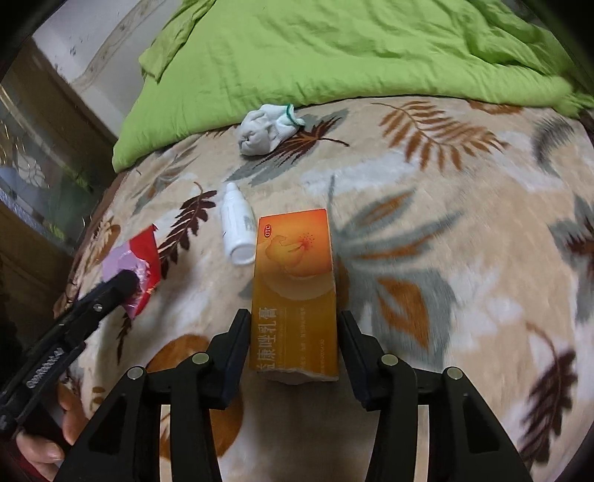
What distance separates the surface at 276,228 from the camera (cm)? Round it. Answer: 14 cm
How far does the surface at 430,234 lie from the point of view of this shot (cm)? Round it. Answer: 14 cm
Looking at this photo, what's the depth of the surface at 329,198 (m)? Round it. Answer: 0.18 m
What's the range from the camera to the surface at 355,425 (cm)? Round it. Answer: 10 cm
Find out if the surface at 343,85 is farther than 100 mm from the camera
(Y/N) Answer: Y
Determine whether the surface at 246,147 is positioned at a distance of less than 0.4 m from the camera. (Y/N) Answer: Y
